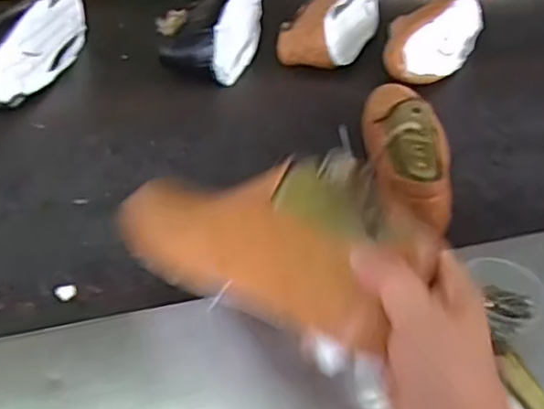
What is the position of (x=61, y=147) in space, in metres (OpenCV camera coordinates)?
(-0.229, -0.062, 0.727)

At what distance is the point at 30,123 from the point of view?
766 millimetres

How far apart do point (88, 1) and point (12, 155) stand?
0.39 m

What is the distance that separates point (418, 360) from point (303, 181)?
0.14m

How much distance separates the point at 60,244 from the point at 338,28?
484 millimetres

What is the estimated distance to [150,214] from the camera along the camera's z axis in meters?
0.48

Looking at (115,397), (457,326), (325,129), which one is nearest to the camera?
(457,326)

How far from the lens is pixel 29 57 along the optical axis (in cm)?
79.4

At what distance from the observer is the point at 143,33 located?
959 millimetres

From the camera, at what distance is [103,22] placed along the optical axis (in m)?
0.98

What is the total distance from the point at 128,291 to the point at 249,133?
0.28 m

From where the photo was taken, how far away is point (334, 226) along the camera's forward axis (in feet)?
1.32

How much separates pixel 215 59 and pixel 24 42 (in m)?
0.23

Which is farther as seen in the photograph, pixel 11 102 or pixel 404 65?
pixel 404 65

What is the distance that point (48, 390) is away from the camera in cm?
44.7

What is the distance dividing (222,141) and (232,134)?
0.065 feet

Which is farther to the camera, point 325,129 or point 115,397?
point 325,129

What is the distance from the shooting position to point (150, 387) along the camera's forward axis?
463mm

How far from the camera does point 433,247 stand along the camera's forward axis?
15.62 inches

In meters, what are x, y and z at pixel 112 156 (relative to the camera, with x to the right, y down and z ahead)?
(-0.172, -0.053, 0.723)

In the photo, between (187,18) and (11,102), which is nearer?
(11,102)

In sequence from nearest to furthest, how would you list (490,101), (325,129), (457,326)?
(457,326) < (325,129) < (490,101)

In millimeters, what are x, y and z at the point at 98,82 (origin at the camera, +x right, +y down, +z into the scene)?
(-222, -156, 853)
